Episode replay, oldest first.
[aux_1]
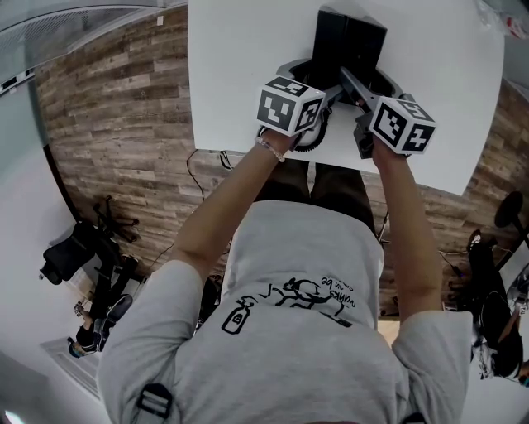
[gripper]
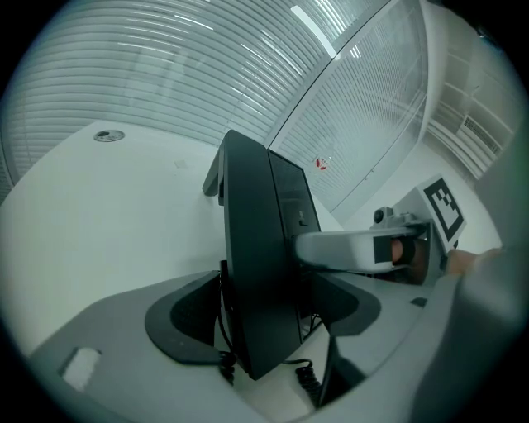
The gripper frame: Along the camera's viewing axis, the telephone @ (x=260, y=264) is 9.4 cm out.
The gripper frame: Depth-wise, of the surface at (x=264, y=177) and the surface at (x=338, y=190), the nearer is the surface at (x=264, y=177).
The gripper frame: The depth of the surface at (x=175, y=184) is 17.1 cm.
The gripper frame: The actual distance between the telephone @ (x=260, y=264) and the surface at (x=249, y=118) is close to 43.1 cm.
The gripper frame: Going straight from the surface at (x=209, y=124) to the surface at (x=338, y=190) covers 104.9 cm.
